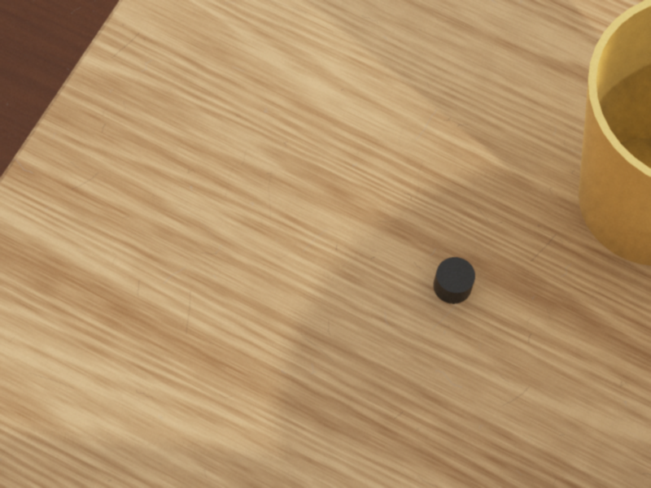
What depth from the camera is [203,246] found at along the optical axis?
796 mm

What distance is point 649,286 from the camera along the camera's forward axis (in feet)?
2.626

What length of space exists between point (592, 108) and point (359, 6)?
0.157 m

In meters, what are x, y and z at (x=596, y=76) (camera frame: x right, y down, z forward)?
(0.103, -0.064, 0.740)

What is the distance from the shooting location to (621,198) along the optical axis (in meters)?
0.751

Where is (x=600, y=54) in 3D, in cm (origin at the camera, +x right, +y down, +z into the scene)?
(10.4, -7.2, 73.6)

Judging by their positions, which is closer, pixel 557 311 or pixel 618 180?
pixel 618 180

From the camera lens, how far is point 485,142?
0.824 m

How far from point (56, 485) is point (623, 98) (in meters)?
0.275

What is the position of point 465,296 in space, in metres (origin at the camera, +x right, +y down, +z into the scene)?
(0.056, 0.021, 0.788)

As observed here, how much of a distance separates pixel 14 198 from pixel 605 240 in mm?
243

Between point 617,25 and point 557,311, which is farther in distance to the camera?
point 557,311

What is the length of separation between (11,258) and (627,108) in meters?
0.259

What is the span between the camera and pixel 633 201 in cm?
74.5

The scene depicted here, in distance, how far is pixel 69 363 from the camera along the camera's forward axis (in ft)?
2.530

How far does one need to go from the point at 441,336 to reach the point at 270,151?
4.24 inches

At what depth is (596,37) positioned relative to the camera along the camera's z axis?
849 millimetres

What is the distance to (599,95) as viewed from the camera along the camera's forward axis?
0.767 meters

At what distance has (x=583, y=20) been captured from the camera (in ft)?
2.797

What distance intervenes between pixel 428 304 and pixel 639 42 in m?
0.134
